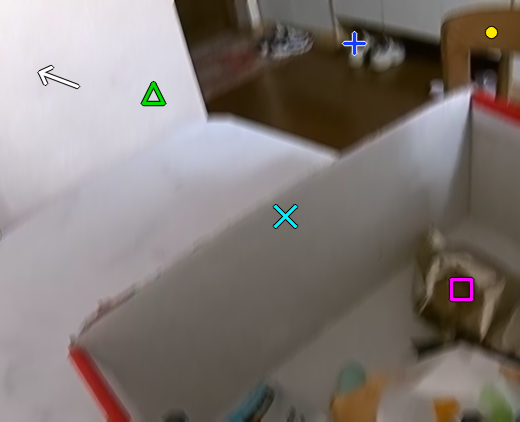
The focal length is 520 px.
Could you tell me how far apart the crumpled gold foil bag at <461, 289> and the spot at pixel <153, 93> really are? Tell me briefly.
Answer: About 42.4 inches, straight-line.
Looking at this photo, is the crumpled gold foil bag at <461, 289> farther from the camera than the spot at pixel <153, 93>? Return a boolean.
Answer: False
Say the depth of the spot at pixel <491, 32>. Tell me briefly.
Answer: Estimated at 26.3 inches.
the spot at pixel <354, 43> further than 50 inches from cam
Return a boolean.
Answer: True
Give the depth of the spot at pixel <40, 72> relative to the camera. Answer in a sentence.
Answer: It's about 40.5 inches away.
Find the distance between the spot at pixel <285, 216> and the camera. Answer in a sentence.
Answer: Its depth is about 10.1 inches.
